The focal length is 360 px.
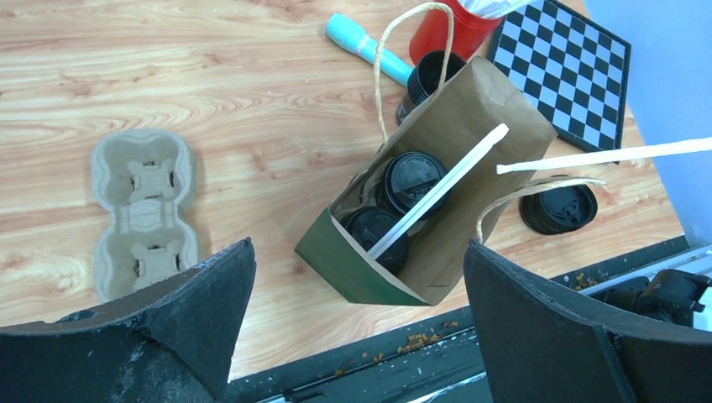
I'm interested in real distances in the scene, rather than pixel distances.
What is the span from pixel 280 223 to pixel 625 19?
874 millimetres

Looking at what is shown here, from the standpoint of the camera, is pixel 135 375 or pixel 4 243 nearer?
pixel 135 375

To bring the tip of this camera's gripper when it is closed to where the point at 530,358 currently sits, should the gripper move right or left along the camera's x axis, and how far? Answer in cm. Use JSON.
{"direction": "right", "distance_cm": 4.4}

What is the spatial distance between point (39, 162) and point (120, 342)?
55.1cm

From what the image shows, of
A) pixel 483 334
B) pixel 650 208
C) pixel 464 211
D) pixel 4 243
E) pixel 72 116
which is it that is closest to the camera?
pixel 483 334

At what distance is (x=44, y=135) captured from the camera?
47.2 cm

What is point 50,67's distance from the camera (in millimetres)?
494

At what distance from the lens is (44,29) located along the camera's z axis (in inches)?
19.88

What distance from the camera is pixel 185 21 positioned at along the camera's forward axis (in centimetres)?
56.1

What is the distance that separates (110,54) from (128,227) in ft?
0.935

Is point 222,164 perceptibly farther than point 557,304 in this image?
Yes

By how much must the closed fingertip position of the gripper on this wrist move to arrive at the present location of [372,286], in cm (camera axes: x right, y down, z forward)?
(1.0, 5.7, 18.1)

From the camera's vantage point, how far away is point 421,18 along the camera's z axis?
2.253 feet

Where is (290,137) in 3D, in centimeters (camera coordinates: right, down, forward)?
(-11.1, -10.4, 55.8)

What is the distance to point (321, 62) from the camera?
606 millimetres

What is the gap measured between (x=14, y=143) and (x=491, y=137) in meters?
0.578

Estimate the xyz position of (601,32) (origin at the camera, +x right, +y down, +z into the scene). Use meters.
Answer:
(0.520, -0.376, 0.780)

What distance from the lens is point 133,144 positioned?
432 mm

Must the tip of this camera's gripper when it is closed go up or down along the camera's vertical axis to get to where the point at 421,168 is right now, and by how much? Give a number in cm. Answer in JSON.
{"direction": "up", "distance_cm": 6.4}

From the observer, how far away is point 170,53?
543 millimetres

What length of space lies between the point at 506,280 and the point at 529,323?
1.6cm

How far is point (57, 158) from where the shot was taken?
469 millimetres

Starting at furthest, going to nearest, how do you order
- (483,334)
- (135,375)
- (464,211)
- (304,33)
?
(304,33) → (464,211) → (483,334) → (135,375)

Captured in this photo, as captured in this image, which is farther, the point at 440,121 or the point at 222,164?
the point at 222,164

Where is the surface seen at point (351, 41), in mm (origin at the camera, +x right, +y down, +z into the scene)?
(-18, -268, 592)

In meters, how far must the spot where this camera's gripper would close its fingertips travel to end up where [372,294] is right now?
0.225

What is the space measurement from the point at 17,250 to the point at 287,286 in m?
0.325
